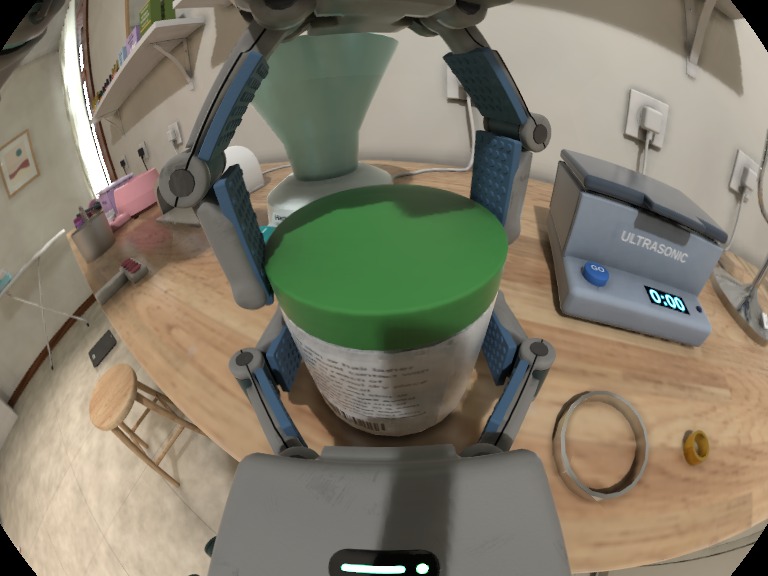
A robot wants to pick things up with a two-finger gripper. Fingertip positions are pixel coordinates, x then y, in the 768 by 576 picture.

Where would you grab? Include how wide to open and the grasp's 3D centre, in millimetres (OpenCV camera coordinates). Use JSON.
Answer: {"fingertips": [[571, 385], [627, 509]], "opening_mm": 86, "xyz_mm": [119, 86, 96]}

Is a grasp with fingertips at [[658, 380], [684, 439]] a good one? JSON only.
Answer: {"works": false, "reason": "finger_hits_object"}

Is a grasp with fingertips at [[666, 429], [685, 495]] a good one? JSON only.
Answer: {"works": false, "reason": "misses"}

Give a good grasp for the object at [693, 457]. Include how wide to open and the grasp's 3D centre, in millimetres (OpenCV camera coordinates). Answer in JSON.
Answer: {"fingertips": [[684, 421], [700, 478]], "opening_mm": 44, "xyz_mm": [201, 105, 66]}

